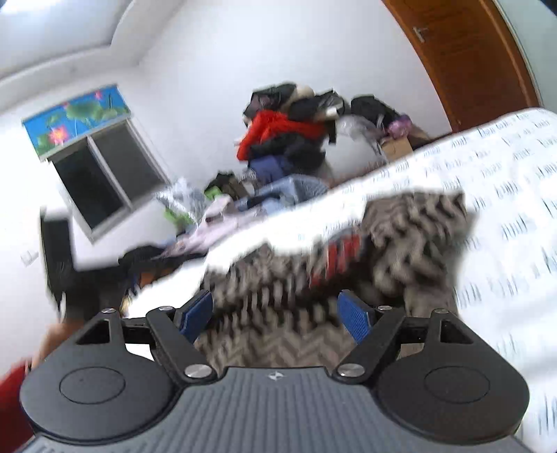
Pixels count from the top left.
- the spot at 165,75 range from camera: 2.43 meters
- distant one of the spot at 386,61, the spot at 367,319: The spot at 386,61
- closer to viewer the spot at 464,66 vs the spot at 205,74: The spot at 464,66
